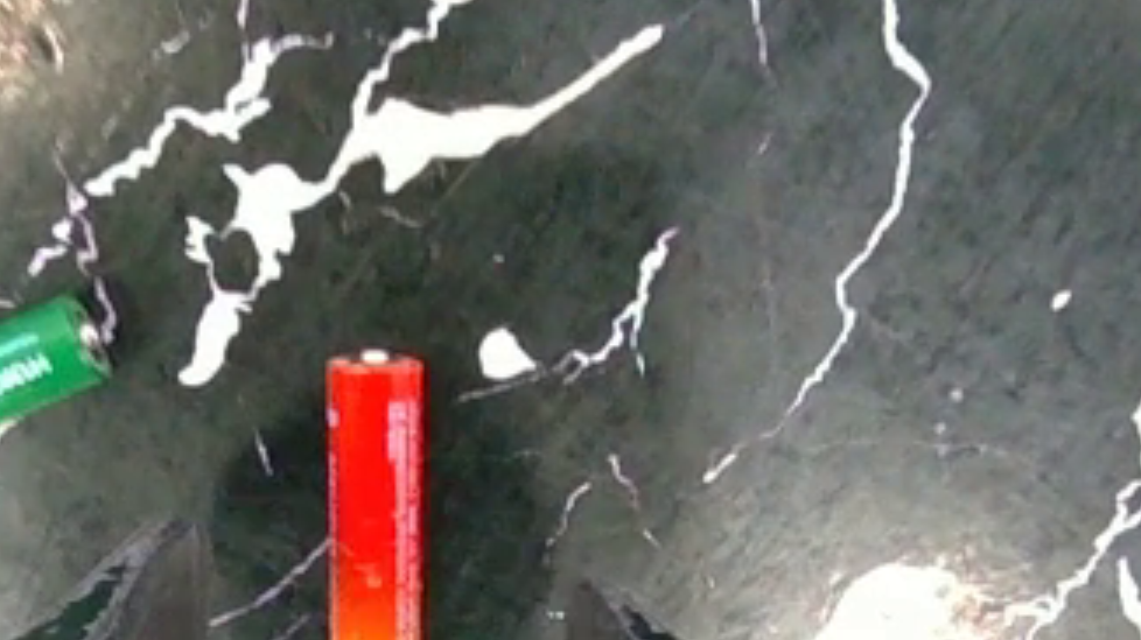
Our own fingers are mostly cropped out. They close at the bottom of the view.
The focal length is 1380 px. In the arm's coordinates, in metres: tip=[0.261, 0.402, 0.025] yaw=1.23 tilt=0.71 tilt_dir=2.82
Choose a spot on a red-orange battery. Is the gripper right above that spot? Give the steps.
Red-orange battery: pixel (376, 393)
Going straight down, the gripper lands at: (379, 614)
Gap right in the image ≈ 0.000 m
Gap up in the image ≈ 0.025 m
Image right, in the arm's axes = (cos(yaw), sin(yaw)) = (cos(1.23), sin(1.23)) = (0.334, 0.942)
Image up, in the arm's axes = (-sin(yaw), cos(yaw)) = (-0.942, 0.334)
Move = gap right × image right + gap up × image up = 0.000 × (0.334, 0.942) + 0.025 × (-0.942, 0.334) = (-0.024, 0.008) m
Goal = tip + move = (0.261, 0.402) + (-0.024, 0.008) = (0.237, 0.410) m
Length of the move = √((-0.024)² + 0.008²) = 0.025 m
Lined up (within 0.02 m)? 0.025 ≥ 0.02, so no
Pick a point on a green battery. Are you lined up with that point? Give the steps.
Green battery: pixel (12, 368)
Going straight down, the gripper lands at: (379, 614)
Gap right in the image ≈ -0.040 m
Gap up in the image ≈ 0.028 m
Image right, in the arm's axes = (cos(yaw), sin(yaw)) = (cos(1.23), sin(1.23)) = (0.334, 0.942)
Image up, in the arm's axes = (-sin(yaw), cos(yaw)) = (-0.942, 0.334)
Move = gap right × image right + gap up × image up = -0.040 × (0.334, 0.942) + 0.028 × (-0.942, 0.334) = (-0.040, -0.028) m
Goal = tip + move = (0.261, 0.402) + (-0.040, -0.028) = (0.221, 0.374) m
Length of the move = √((-0.040)² + (-0.028)²) = 0.049 m
Lined up (within 0.02 m)? 0.049 ≥ 0.02, so no
